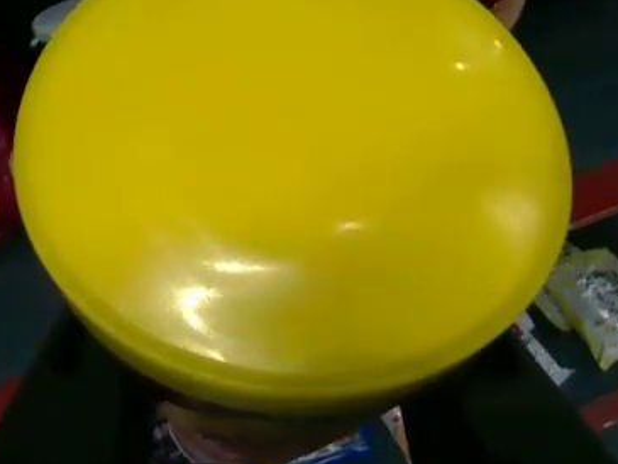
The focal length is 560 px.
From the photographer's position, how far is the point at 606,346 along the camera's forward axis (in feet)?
2.72

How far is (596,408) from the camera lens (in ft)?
2.60

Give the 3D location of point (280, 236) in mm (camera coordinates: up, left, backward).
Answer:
(-1, 3, -61)

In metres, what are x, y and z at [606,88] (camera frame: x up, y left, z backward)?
(0.136, -0.278, -0.572)

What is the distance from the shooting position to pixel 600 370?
823mm

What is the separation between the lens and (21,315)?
0.41 metres

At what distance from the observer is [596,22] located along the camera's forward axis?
70.8 centimetres

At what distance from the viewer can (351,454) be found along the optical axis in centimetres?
73.0

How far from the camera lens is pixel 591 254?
0.96m

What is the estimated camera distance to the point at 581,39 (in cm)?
67.3

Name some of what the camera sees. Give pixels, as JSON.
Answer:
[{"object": "yellow-lidded can", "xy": [292, 153]}]
